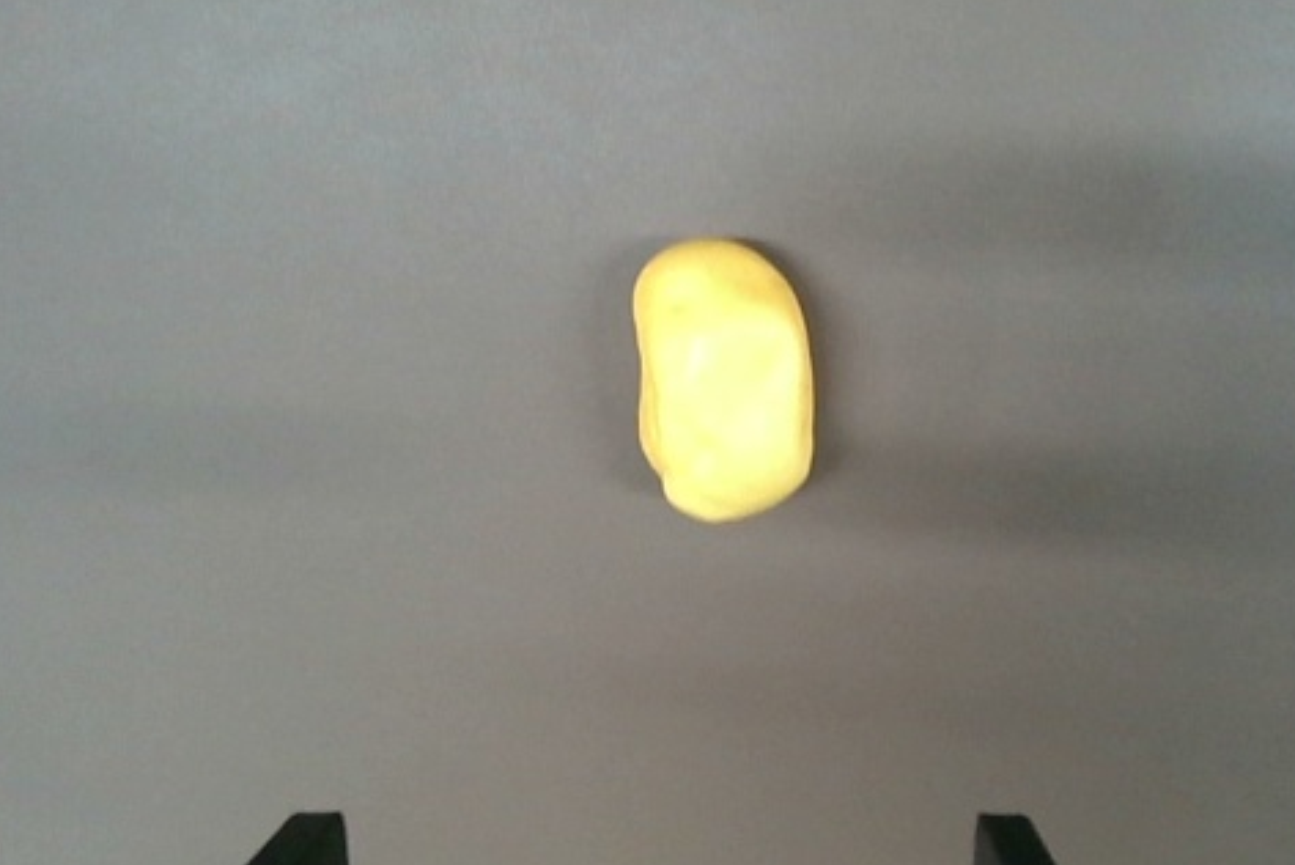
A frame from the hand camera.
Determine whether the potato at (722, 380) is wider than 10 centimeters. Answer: No
